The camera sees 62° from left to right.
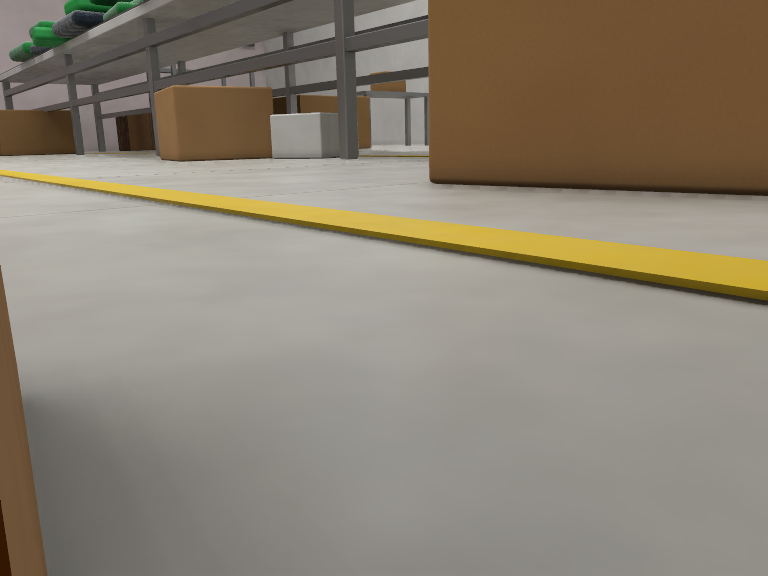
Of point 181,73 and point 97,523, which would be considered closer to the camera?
point 97,523

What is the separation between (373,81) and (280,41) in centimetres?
671.1

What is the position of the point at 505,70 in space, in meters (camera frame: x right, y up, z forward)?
(0.171, 0.306, 0.892)

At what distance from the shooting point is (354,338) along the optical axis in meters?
0.238

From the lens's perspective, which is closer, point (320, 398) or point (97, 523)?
point (97, 523)

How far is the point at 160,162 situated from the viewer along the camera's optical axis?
2570 mm

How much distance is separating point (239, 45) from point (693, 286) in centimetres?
498.8

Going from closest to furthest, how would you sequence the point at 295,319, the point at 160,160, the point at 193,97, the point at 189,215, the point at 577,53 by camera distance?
the point at 295,319 < the point at 189,215 < the point at 577,53 < the point at 193,97 < the point at 160,160

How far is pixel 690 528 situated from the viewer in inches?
4.70

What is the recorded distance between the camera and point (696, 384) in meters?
0.187

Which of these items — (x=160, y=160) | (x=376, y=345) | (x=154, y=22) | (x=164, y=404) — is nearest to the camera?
(x=164, y=404)

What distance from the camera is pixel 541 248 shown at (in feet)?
1.256

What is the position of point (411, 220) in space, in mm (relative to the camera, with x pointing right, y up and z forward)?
(23, 56, 527)

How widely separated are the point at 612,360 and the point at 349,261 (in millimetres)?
208

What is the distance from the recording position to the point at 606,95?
804 millimetres

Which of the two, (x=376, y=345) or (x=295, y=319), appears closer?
(x=376, y=345)

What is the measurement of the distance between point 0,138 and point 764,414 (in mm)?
6611

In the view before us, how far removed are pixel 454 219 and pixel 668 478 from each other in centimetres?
45.0

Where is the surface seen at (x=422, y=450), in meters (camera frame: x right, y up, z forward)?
(0.009, -0.039, 0.151)

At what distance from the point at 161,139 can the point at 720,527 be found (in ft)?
9.869

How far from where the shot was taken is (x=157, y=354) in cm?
22.5

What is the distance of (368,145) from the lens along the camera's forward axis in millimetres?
5093

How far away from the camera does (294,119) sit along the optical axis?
2572 mm
